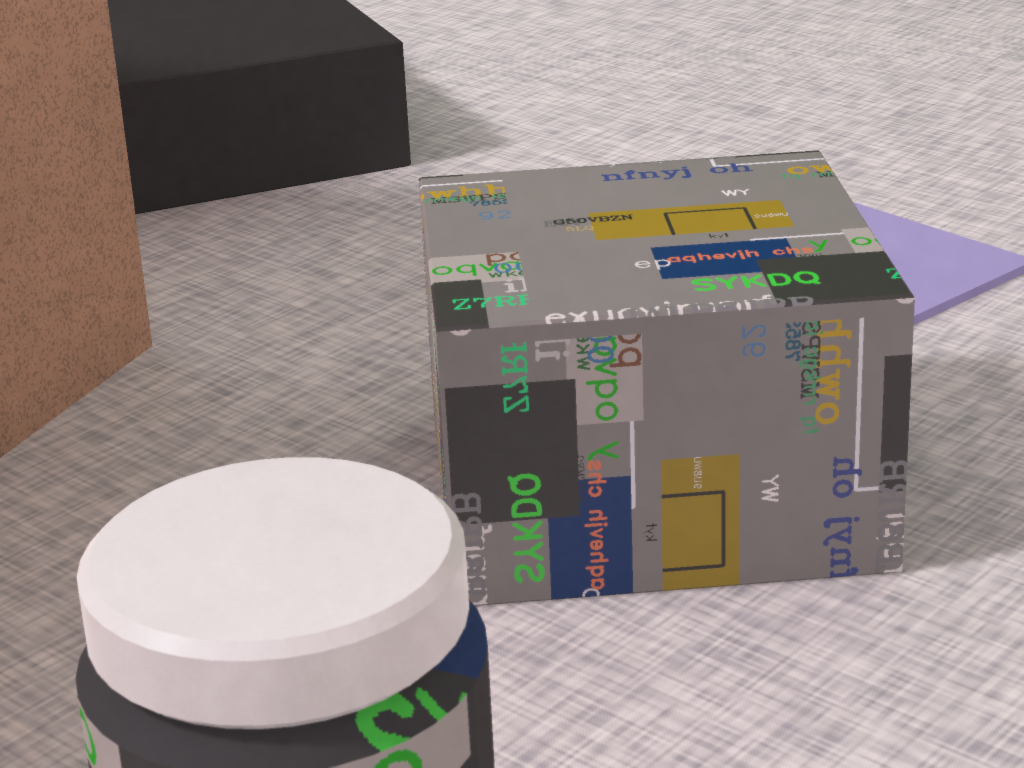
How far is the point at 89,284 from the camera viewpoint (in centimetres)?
60.5

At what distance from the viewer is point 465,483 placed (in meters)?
0.481

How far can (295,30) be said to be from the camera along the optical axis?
2.544 ft

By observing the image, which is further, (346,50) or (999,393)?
(346,50)

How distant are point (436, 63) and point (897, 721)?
0.511 meters

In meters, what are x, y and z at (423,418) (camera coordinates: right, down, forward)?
(-0.025, 0.010, 0.588)

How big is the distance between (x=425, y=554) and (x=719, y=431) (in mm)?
181

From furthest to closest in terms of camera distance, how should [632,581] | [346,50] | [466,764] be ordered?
[346,50] > [632,581] > [466,764]

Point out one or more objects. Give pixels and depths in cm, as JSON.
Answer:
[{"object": "jar", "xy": [283, 625], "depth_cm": 29.4}]

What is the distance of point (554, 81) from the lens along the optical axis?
2.842 feet

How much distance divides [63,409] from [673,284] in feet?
0.690

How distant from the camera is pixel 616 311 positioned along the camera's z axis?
46.7 centimetres

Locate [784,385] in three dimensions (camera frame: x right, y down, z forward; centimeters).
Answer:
(6.3, 0.0, 47.6)

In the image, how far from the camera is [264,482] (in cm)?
33.3

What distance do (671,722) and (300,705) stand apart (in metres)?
0.171

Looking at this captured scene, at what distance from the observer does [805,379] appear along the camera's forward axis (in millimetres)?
476

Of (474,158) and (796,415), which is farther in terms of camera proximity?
(474,158)

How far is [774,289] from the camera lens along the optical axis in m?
0.475
